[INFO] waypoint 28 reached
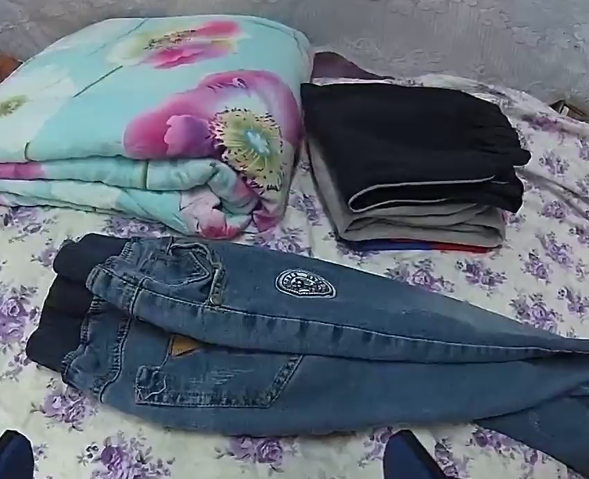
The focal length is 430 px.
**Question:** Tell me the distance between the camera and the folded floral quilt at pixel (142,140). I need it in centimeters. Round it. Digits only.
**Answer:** 39

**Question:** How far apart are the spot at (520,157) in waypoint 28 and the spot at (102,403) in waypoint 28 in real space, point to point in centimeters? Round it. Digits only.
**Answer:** 50

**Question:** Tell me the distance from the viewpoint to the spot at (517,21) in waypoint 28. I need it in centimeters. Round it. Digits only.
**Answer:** 58

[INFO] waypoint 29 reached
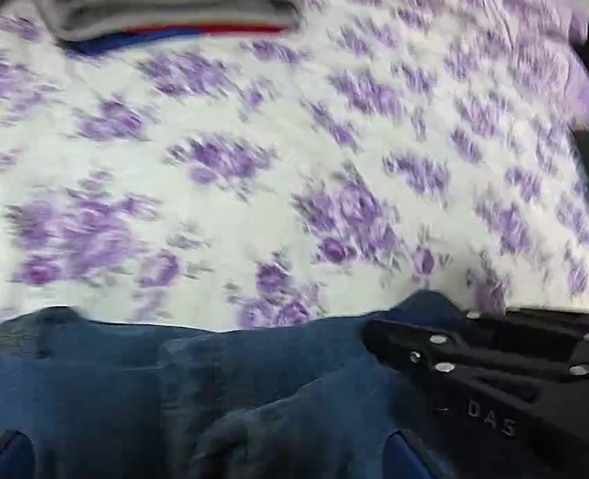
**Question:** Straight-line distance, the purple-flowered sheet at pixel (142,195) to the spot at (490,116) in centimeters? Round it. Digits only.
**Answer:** 40

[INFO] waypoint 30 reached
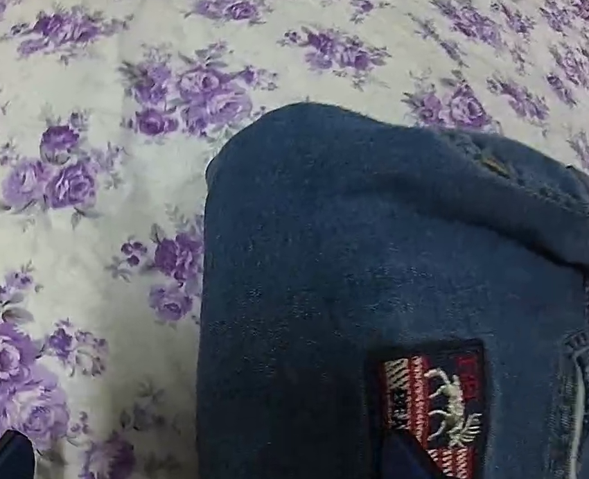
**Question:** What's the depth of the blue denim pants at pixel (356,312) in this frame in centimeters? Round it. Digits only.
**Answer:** 13

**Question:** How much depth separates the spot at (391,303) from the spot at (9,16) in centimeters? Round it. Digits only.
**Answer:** 6

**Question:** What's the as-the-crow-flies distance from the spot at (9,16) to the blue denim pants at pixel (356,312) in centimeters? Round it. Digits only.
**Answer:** 25

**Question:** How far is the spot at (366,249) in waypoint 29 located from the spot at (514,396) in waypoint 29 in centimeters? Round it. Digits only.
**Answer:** 14

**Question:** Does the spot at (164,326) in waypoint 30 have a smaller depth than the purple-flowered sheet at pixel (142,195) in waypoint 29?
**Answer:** yep

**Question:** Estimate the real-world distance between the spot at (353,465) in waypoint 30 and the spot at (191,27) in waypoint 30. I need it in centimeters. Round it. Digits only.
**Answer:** 23

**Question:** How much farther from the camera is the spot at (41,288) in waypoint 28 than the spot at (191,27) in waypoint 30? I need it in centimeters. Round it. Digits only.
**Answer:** 13

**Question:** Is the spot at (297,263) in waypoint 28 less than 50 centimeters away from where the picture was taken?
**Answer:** yep

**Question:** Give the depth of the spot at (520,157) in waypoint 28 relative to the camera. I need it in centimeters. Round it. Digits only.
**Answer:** 45

